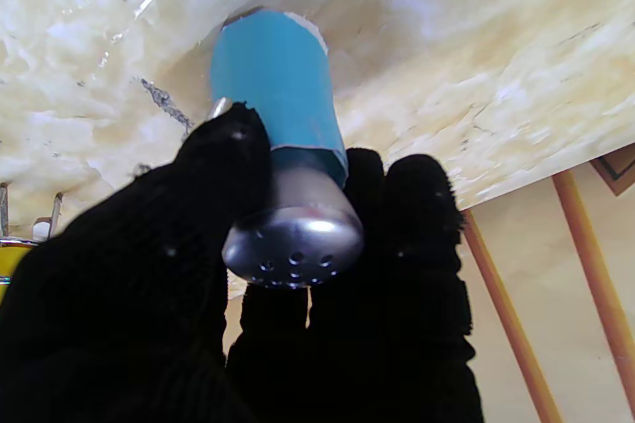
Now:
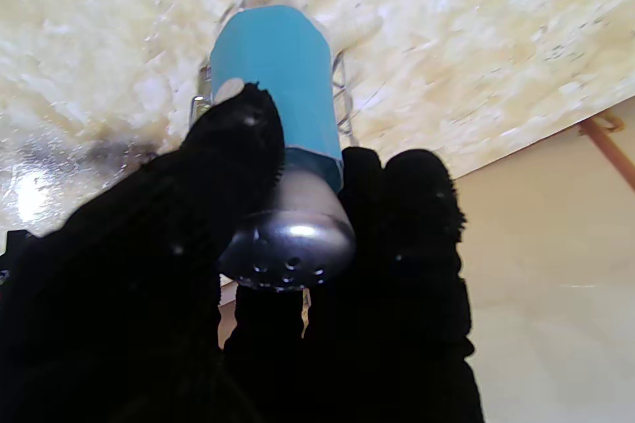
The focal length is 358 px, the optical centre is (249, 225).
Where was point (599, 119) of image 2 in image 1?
hidden
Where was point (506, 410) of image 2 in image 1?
out of view
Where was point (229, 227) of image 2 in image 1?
on the gripper
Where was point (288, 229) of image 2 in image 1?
moved
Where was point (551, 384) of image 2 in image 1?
out of view
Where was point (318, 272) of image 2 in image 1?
on the gripper
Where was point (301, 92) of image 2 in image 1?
moved
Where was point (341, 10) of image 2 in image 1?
[38, 156]
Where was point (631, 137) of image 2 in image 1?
hidden
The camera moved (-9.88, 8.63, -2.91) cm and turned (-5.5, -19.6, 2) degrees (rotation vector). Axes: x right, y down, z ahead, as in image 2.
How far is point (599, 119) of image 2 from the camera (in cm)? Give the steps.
Same point in image 1: hidden, so can't triangulate
Depth by eye ≈ 31.9 cm
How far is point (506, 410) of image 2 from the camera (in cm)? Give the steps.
Same point in image 1: out of view, so can't triangulate
Depth by eye ≈ 31.3 cm
